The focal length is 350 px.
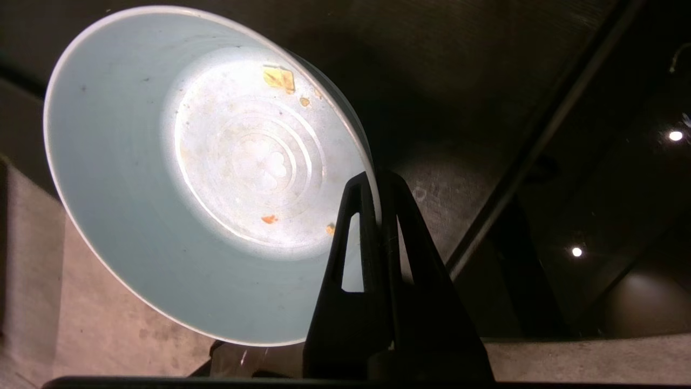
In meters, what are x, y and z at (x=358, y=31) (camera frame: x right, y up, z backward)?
(0.007, 0.088, -0.183)

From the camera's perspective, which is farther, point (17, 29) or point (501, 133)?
point (17, 29)

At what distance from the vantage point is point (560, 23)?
0.510 feet

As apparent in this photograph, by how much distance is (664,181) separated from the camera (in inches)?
6.47

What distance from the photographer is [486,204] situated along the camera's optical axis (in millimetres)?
192

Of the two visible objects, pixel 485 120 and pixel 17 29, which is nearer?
pixel 485 120

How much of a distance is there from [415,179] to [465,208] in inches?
1.27

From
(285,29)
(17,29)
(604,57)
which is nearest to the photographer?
(604,57)

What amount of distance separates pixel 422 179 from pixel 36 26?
0.277 meters

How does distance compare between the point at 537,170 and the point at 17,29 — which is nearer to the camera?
the point at 537,170

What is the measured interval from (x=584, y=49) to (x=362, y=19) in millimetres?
107

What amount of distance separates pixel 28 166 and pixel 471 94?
33.2 centimetres

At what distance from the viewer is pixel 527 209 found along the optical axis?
0.187 m

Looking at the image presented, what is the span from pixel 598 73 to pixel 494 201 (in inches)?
3.02

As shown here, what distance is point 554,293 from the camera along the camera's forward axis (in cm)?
19.6

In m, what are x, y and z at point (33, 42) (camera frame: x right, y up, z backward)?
(-0.217, 0.108, -0.239)

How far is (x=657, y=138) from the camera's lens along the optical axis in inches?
6.29

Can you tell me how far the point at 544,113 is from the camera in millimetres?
169

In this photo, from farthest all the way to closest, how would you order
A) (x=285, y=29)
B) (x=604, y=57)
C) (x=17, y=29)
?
(x=17, y=29) → (x=285, y=29) → (x=604, y=57)

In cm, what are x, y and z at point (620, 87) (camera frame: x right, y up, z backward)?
(12.7, 5.1, -15.8)

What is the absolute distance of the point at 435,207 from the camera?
199 millimetres

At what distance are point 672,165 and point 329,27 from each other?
183 millimetres

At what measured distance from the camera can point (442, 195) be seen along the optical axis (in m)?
0.196
